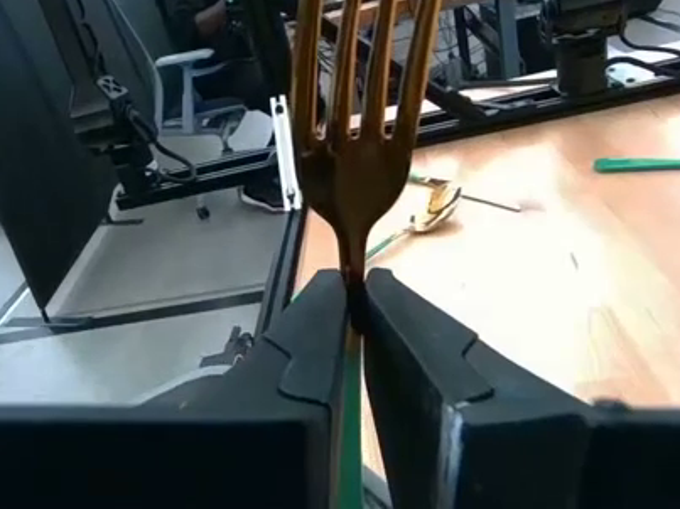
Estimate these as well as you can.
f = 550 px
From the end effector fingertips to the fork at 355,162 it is 2.7 cm.
